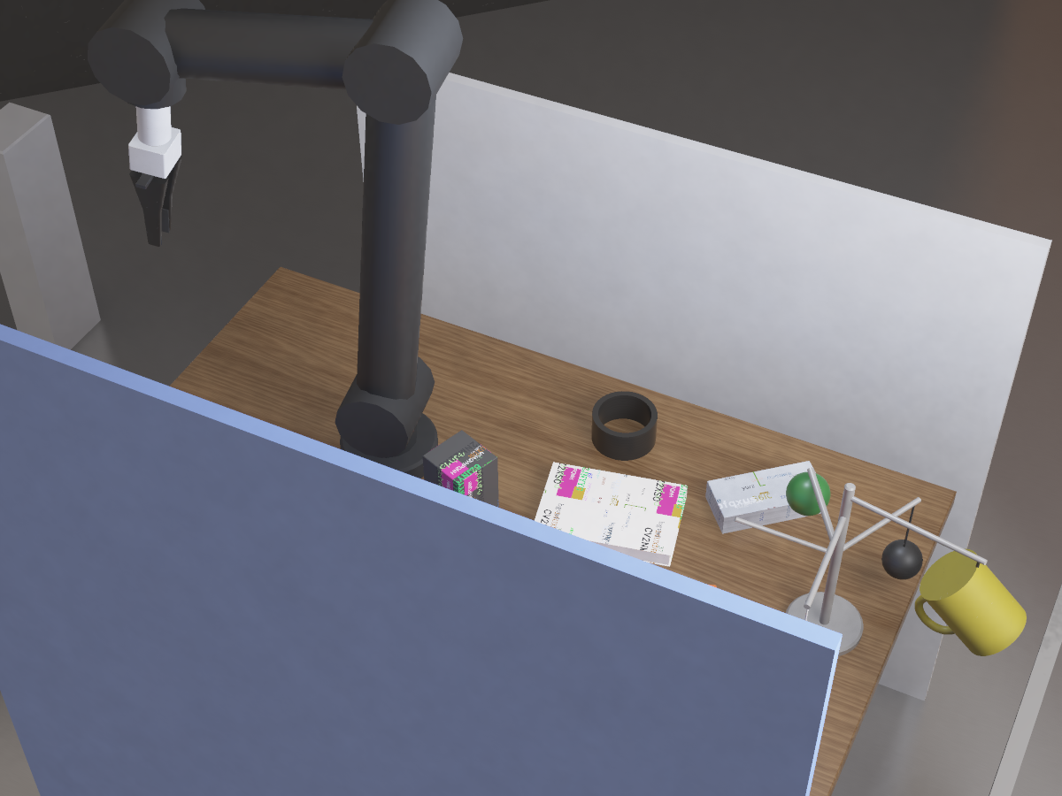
estimated depth of the box at pixel (753,497): 2.29 m
more distant: the ball at pixel (805,494) or the surface at (165,257): the surface at (165,257)
the surface at (950,639) depth from viewpoint: 3.22 m
closer to camera (the surface at (365,388) vs the surface at (1051,325)): the surface at (365,388)
real distance the ball at pixel (805,494) to the surface at (165,257): 2.33 m
the surface at (654,553) depth estimate: 2.24 m
the surface at (846,478) range from camera: 2.36 m
distance camera to the surface at (286,11): 4.62 m
